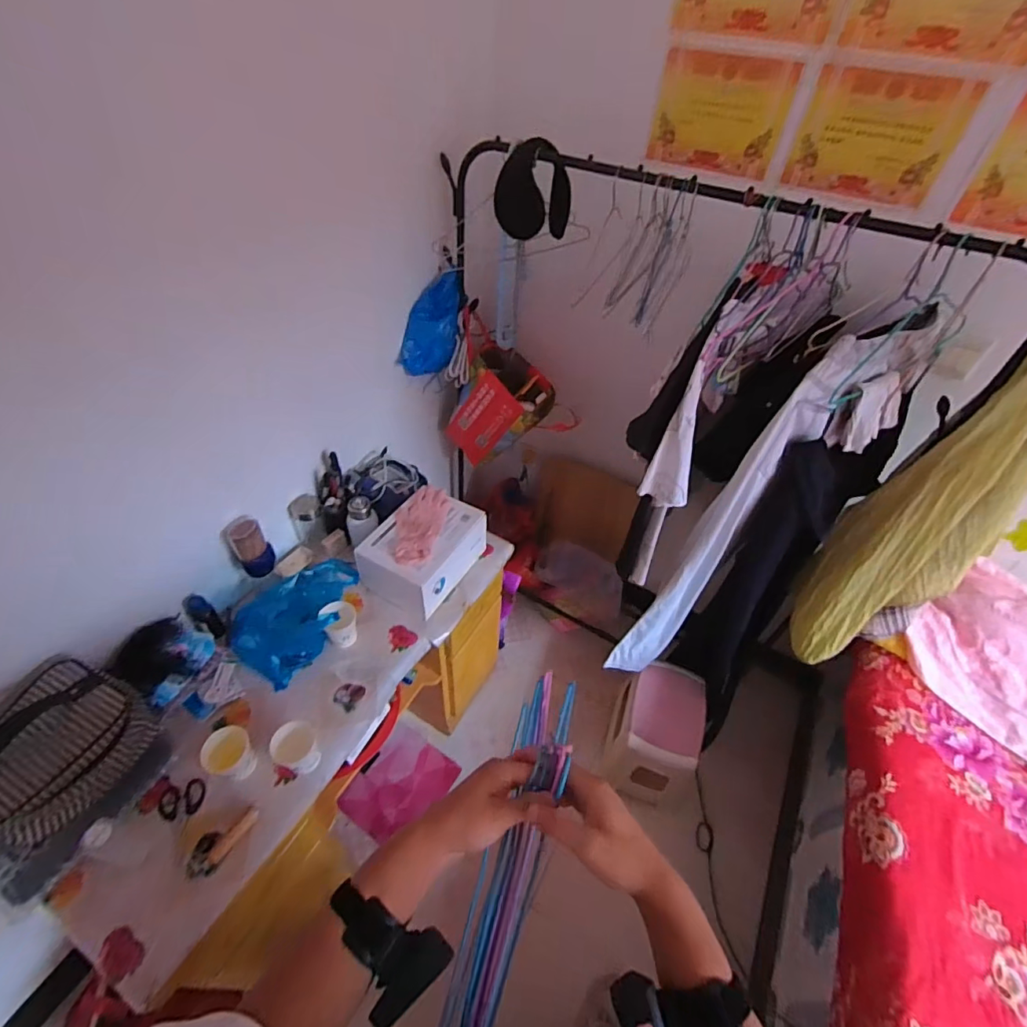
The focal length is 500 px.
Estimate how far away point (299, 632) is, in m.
0.984
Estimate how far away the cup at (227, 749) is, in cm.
85.8
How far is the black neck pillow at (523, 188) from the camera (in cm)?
102.5
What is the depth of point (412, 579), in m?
1.088
